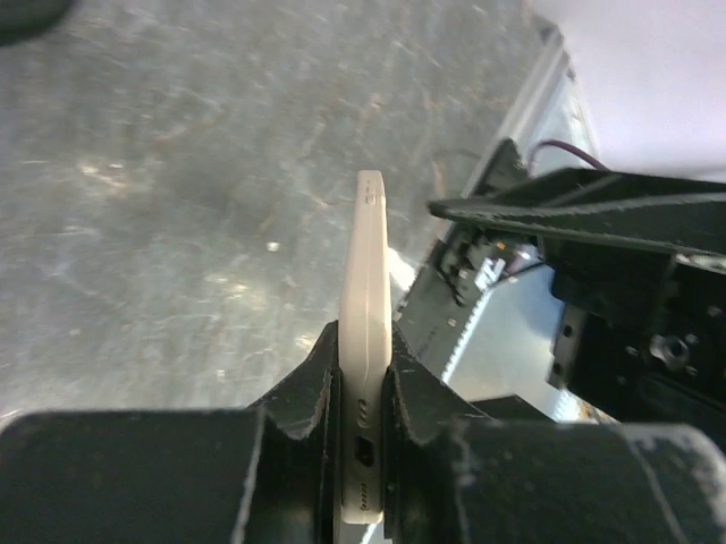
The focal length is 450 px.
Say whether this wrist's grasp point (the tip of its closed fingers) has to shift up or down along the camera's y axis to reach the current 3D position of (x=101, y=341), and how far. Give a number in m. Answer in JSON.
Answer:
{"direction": "down", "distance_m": 0.021}

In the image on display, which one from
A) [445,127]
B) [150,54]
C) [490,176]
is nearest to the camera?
[150,54]

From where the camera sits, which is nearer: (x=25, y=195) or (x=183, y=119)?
(x=25, y=195)

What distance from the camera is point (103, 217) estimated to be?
0.25m

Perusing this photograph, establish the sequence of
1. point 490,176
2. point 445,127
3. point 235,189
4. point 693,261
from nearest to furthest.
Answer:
1. point 693,261
2. point 235,189
3. point 445,127
4. point 490,176

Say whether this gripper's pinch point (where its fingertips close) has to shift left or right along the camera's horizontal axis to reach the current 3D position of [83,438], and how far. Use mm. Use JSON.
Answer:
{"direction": "left", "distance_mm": 20}

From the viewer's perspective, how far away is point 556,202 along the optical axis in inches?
6.48

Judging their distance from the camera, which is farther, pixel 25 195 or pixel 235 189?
pixel 235 189

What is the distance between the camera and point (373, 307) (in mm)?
111

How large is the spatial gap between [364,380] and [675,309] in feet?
0.47

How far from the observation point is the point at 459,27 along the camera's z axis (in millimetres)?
458

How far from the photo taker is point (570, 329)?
0.700ft

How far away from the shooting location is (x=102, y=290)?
25.3 centimetres

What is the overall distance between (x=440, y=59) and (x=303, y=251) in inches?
9.79

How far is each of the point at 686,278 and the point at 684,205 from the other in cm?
4.5

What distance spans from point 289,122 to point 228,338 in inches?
6.41

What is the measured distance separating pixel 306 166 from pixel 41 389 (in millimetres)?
221

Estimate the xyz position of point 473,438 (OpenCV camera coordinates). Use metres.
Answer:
(0.008, 0.012, 0.033)

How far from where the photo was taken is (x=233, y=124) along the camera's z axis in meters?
0.30

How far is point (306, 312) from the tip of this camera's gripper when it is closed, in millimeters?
218

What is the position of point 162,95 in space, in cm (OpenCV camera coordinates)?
(-12.4, -10.6, 26.4)

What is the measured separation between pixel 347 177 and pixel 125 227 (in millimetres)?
178

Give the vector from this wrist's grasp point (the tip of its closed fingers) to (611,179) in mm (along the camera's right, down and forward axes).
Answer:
(98, -56, 26)

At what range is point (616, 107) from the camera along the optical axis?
2.181ft

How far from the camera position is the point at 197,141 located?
28.2cm

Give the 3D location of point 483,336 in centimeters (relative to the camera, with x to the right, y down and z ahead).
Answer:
(14.4, 7.9, 56.1)
